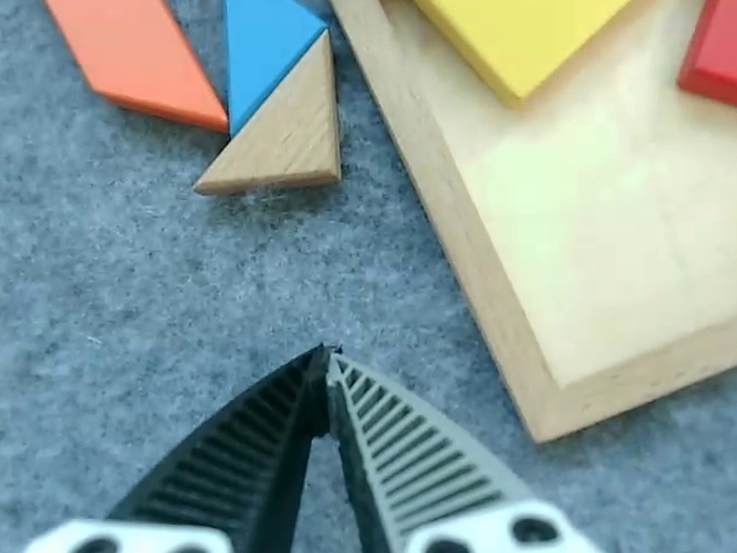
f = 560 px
Give the depth of pixel column 310, row 542 relative to the camera.
The camera is 12.9 cm from pixel column 310, row 542.
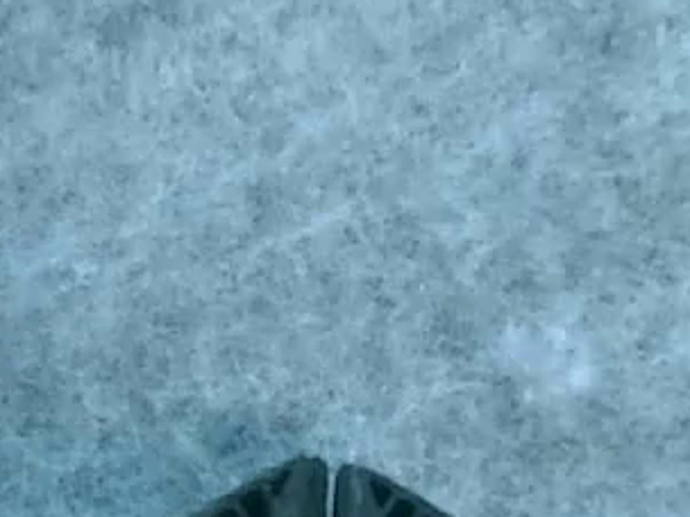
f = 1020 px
Give the depth of pixel column 271, row 35 relative to the camera.
The camera is 15.5 cm from pixel column 271, row 35.
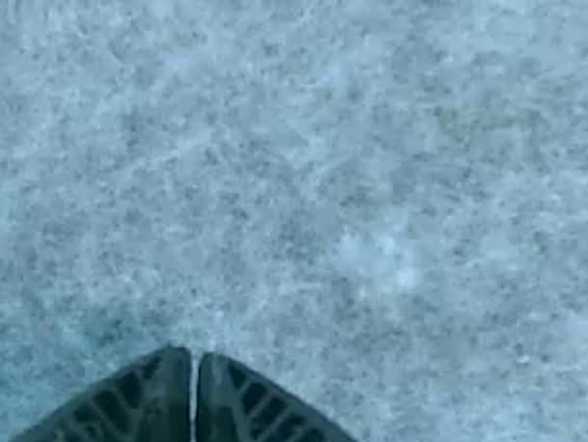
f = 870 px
Give the depth of pixel column 390, row 43 relative to the camera.
The camera is 14.5 cm from pixel column 390, row 43.
